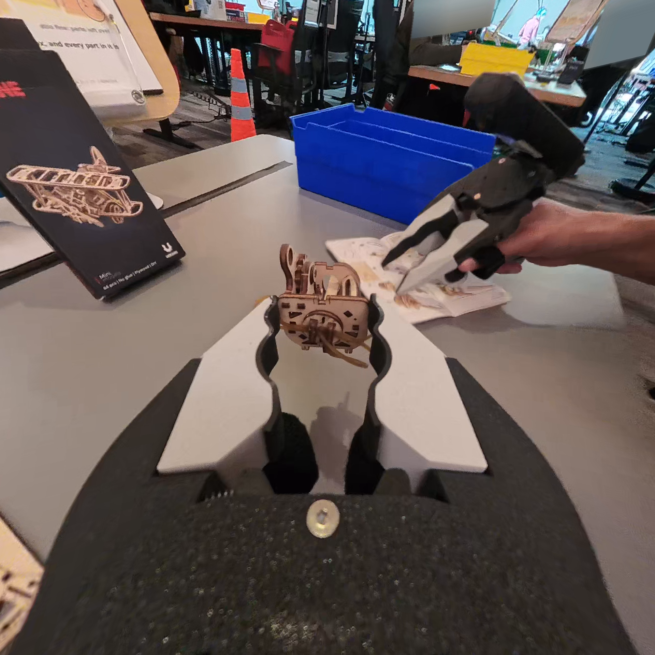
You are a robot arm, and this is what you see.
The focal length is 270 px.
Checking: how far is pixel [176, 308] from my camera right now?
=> 272 mm.
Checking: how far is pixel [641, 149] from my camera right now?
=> 3632 mm.
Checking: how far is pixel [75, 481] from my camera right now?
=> 169 mm.
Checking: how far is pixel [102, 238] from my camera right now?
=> 252 mm.
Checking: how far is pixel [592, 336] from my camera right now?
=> 302 mm.
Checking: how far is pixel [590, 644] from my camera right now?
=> 39 mm.
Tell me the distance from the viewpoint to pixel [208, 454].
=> 64 mm.
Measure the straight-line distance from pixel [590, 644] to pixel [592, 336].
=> 368 mm.
